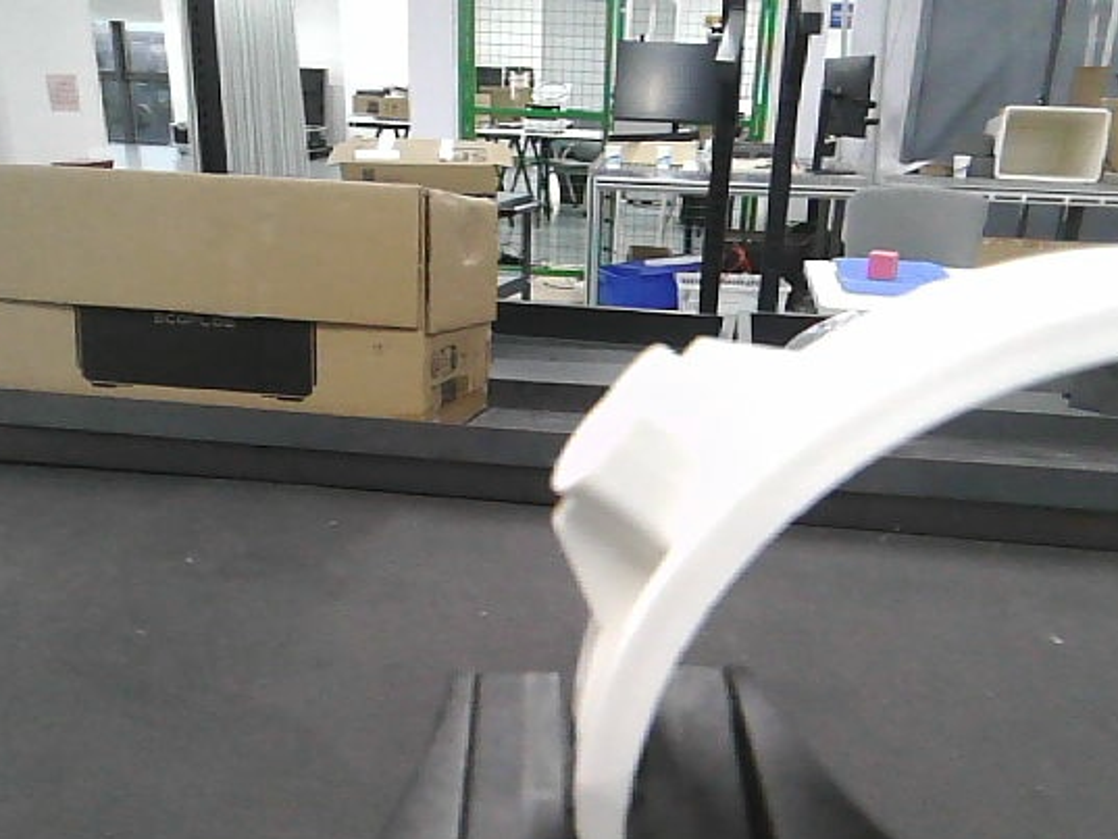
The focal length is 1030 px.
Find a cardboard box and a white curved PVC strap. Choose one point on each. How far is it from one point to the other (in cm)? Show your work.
Cardboard box: at (311, 296), depth ≈ 98.0 cm
White curved PVC strap: at (717, 442), depth ≈ 8.7 cm
Offset in the image plane ≈ 32.5 cm
Depth offset = 98.0 - 8.7 = 89.3 cm
Total distance = sqrt(offset in the image plane^2 + depth offset^2) = sqrt(32.5^2 + 89.3^2) = 95.0 cm
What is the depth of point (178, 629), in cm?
76.8
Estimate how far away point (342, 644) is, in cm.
75.5
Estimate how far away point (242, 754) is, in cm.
63.6
